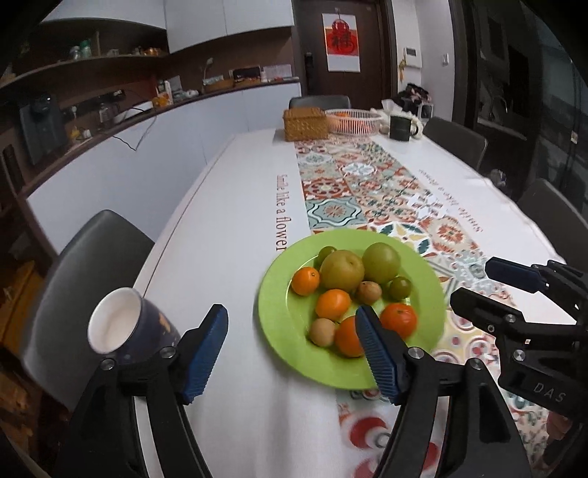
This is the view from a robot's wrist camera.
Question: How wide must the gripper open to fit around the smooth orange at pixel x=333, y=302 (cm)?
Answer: Around 3.3 centimetres, I'd say.

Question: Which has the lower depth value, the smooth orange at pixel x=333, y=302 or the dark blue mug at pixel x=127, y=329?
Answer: That would be the dark blue mug.

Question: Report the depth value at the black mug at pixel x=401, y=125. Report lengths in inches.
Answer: I'd estimate 26.9 inches.

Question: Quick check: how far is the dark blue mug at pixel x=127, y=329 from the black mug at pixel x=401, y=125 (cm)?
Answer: approx 94.0 centimetres

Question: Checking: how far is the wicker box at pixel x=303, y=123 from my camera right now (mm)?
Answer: Looks like 713 millimetres.

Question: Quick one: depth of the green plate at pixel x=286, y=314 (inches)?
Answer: Roughly 9.3 inches from the viewpoint.

